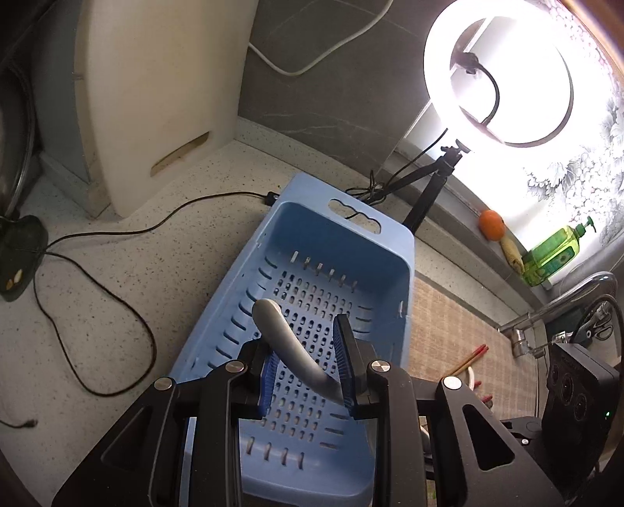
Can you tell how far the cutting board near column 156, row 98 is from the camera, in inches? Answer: About 7.5 inches from the camera.
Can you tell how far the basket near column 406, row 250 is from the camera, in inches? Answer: About 11.1 inches from the camera.
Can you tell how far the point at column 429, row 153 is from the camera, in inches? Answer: About 16.7 inches from the camera.
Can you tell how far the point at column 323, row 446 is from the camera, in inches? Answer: About 7.5 inches from the camera.
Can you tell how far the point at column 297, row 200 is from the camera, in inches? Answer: About 10.3 inches from the camera.
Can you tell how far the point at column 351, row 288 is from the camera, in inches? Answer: About 12.3 inches from the camera.
